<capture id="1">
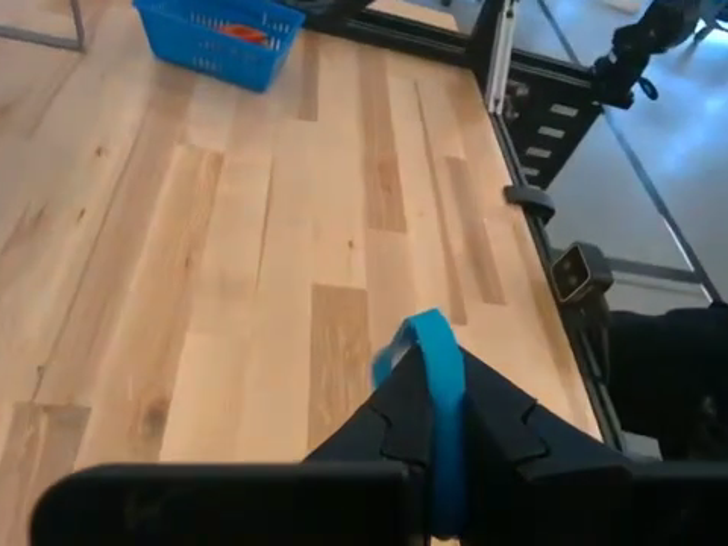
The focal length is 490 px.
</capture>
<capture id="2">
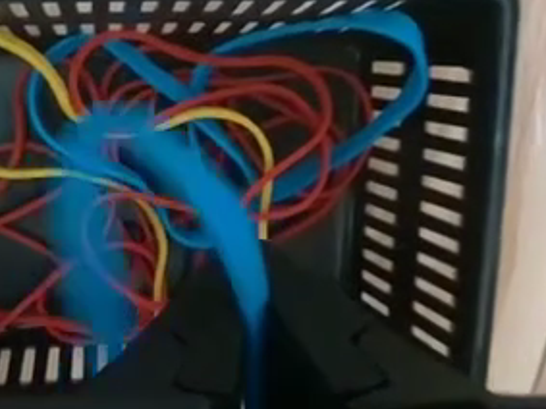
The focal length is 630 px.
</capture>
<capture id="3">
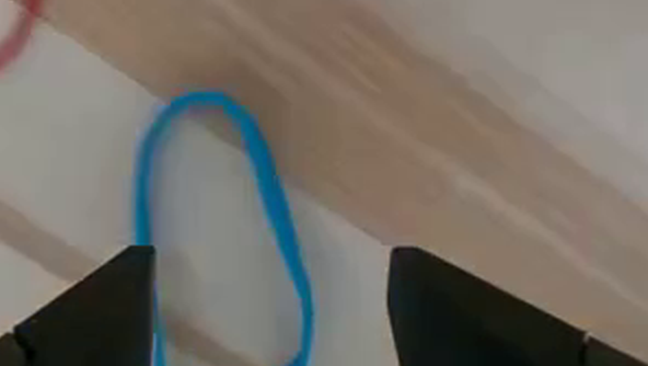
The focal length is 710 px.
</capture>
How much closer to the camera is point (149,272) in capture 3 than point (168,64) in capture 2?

64 millimetres

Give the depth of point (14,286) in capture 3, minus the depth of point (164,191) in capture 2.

-27 millimetres

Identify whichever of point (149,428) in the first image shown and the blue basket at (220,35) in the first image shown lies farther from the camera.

the blue basket at (220,35) in the first image shown

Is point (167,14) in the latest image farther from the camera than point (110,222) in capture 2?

no

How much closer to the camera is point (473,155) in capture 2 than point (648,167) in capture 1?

2407 millimetres

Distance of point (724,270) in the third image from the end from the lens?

roughly 2114 millimetres

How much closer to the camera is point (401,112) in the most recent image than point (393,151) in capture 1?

412 millimetres

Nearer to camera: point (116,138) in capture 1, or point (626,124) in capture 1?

point (116,138) in capture 1

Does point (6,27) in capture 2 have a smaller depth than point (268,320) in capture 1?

yes

